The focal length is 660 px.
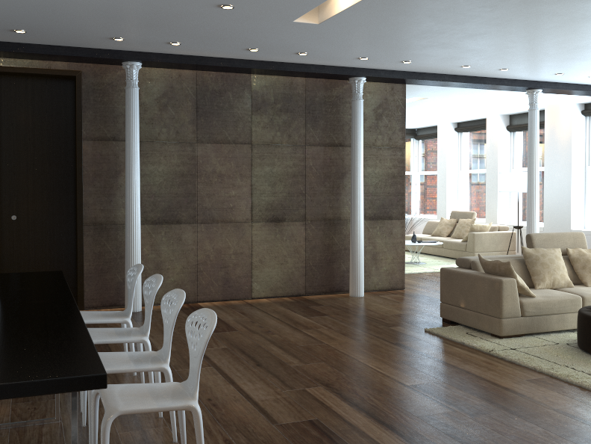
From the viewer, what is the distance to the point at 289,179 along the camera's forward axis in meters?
8.70

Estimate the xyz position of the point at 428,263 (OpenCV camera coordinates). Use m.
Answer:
(2.50, 0.78, 12.53)

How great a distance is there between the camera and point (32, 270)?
25.5 feet

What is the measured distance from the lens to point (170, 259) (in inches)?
321

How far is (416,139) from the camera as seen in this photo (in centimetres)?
1755

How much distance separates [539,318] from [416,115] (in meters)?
8.44

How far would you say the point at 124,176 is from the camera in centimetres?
790

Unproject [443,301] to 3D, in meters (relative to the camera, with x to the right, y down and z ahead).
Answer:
(1.59, 0.85, 7.14)

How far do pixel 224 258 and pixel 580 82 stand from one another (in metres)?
5.87

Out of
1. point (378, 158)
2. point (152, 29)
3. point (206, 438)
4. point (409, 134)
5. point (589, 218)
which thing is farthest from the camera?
point (409, 134)

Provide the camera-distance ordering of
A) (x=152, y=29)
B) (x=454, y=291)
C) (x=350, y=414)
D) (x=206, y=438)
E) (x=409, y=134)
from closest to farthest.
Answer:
1. (x=206, y=438)
2. (x=350, y=414)
3. (x=152, y=29)
4. (x=454, y=291)
5. (x=409, y=134)

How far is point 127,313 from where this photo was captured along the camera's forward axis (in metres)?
5.28

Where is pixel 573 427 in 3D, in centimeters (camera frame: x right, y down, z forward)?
(168, 124, 407)

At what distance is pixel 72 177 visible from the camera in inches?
311

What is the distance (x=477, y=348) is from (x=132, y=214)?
13.4 ft

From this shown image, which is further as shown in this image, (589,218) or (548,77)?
(589,218)

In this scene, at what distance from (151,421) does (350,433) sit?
4.02 ft

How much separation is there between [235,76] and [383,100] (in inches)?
84.7

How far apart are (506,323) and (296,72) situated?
399cm

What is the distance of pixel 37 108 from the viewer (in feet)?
25.3

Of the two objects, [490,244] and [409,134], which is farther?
[409,134]

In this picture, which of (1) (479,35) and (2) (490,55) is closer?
(1) (479,35)

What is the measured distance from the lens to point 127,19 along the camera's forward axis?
6.04 m
